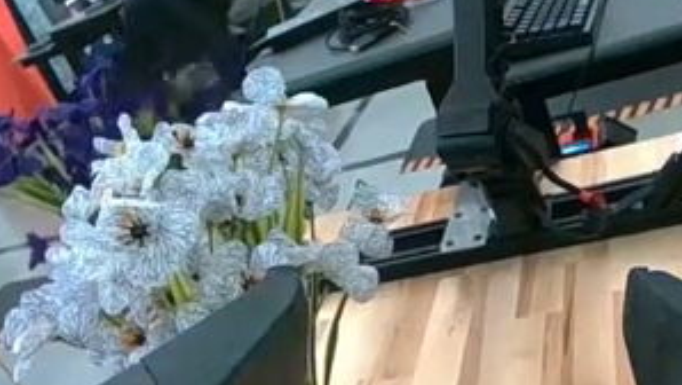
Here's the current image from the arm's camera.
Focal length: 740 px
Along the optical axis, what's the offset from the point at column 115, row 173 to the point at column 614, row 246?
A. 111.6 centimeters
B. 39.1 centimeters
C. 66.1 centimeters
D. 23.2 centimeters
B
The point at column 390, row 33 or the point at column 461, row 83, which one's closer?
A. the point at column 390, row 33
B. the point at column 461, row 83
B
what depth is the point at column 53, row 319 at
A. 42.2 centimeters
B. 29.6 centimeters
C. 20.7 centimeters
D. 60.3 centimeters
B
